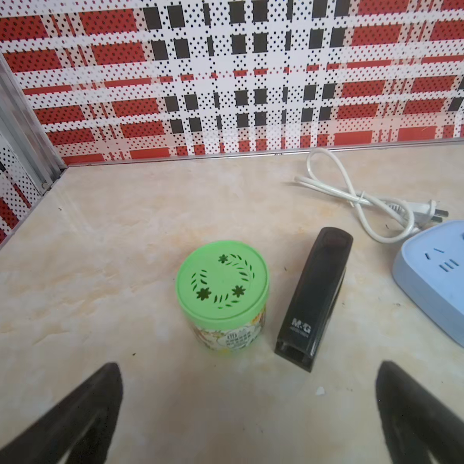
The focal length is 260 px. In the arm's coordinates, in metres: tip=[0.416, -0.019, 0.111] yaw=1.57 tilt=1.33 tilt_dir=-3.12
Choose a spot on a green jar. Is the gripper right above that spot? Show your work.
Green jar: at (224, 273)
Where the gripper would land: (258, 453)
Error right in the picture ≈ -0.020 m
Error up in the picture ≈ 0.090 m
Picture right, in the arm's axes = (cos(yaw), sin(yaw)) = (cos(1.57), sin(1.57)) = (0.001, 1.000)
Picture up, in the arm's axes = (-sin(yaw), cos(yaw)) = (-1.000, 0.001)
Move = error right × picture right + error up × picture up = -0.020 × (0.001, 1.000) + 0.090 × (-1.000, 0.001) = (-0.090, -0.020) m
Goal = tip + move = (0.416, -0.019) + (-0.090, -0.020) = (0.326, -0.039) m
Length of the move = √((-0.090)² + (-0.020)²) = 0.092 m
Lined up (within 0.02 m)? 0.092 ≥ 0.02, so no
